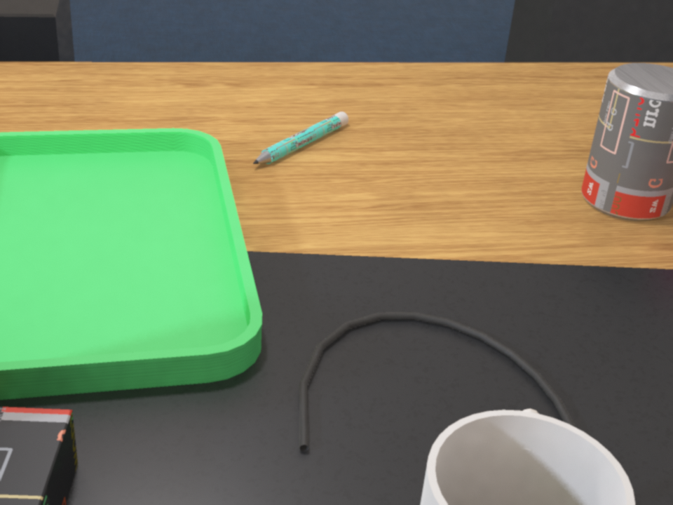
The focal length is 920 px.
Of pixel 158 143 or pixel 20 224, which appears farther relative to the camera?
pixel 158 143

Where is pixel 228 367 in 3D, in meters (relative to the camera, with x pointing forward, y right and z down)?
(0.540, -0.063, 0.068)

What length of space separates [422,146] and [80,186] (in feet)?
1.01

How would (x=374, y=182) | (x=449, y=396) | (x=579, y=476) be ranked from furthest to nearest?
(x=374, y=182) > (x=449, y=396) > (x=579, y=476)

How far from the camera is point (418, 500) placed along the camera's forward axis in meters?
0.47

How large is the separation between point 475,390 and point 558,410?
49 millimetres

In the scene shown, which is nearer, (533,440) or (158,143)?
(533,440)

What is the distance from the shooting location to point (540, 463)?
38.3cm

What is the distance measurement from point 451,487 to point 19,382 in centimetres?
25.9

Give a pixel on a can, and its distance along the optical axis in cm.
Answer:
(633, 145), 71.4 cm

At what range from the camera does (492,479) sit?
0.39 meters

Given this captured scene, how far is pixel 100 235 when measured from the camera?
66.4cm

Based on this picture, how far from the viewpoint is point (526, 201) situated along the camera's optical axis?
765mm

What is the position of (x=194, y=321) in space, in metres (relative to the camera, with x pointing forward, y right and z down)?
(0.585, -0.090, 0.044)

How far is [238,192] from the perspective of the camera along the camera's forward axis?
743 millimetres

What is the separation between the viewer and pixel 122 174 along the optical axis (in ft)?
2.45

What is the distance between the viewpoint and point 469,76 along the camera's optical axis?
100.5 centimetres

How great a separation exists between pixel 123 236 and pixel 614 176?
0.38 metres
